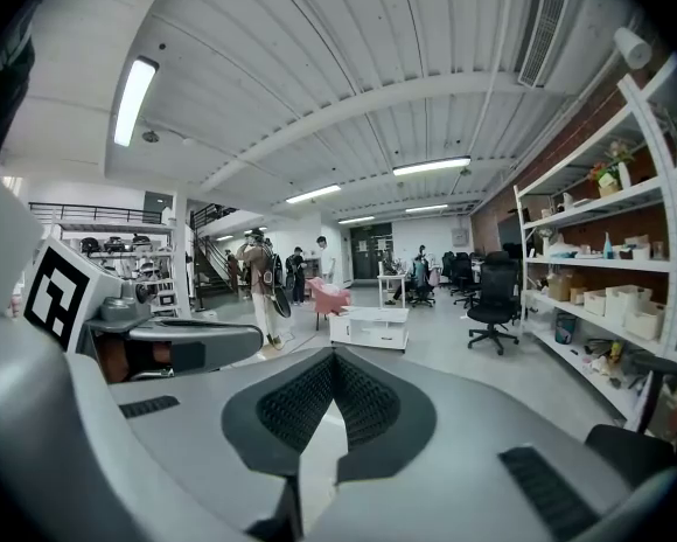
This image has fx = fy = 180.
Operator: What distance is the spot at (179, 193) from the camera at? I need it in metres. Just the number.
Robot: 2.46
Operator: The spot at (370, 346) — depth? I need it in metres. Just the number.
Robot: 2.10
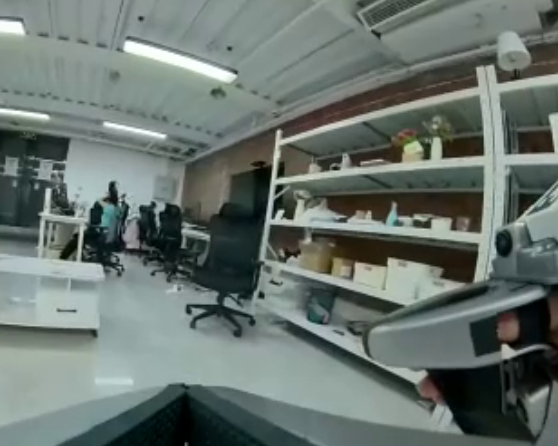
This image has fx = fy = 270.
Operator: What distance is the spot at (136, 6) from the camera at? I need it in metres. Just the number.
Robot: 2.07
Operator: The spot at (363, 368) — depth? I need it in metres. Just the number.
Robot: 2.00
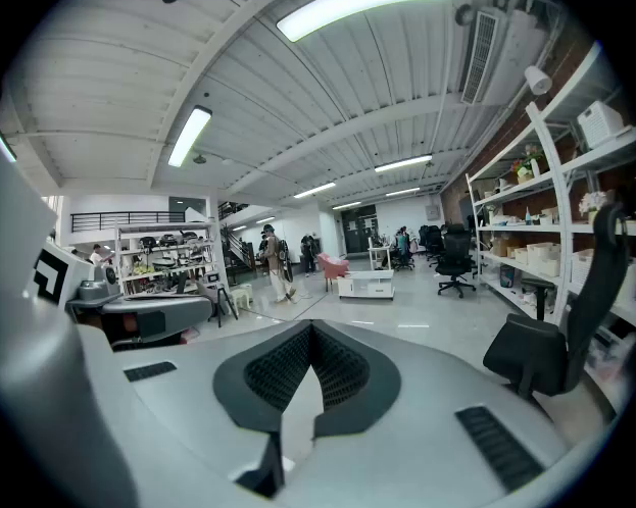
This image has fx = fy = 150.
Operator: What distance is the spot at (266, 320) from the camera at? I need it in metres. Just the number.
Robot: 2.33
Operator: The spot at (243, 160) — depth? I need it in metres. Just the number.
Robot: 2.51
